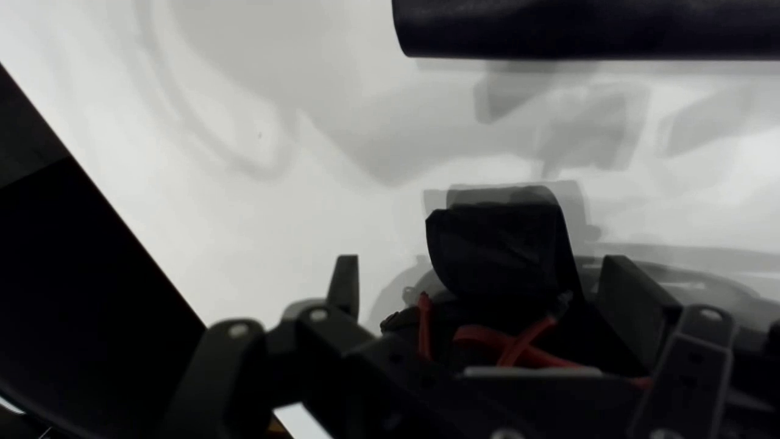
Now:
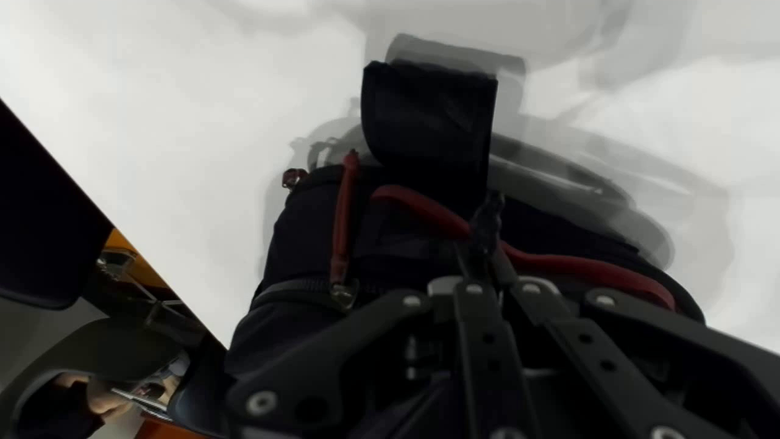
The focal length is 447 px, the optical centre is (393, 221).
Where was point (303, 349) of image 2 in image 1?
on the gripper
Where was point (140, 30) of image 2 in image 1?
[296, 182]
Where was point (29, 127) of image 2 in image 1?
[180, 284]
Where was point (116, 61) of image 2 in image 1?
[269, 213]
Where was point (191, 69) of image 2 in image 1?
[341, 210]
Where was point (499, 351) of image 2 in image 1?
on the gripper
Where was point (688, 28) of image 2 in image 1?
out of view
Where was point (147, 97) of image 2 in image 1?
[294, 242]
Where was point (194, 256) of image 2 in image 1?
hidden
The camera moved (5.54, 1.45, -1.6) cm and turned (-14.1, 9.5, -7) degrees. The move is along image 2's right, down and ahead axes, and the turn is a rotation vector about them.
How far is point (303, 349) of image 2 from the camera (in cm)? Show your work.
In image 1: it moves with the camera, so can't triangulate
Depth ~ 10.1 cm
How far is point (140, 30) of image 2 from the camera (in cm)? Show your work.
In image 1: (296, 182)
Lens distortion: small
Without the rotation = (296, 182) rotated by (14.1, -9.5, 7) degrees = (220, 43)
Disparity in x = 220 - 140 = 80 px
Pixels from centre = 220 - 393 = -173 px
Depth = (focal length * move right - pixels from centre * move ahead) / disparity = (447 * 5.54 - (-173) * (-1.6)) / 80 = (2476.38 - 276.8) / 80 = 2199.58 / 80 = 27.5 cm
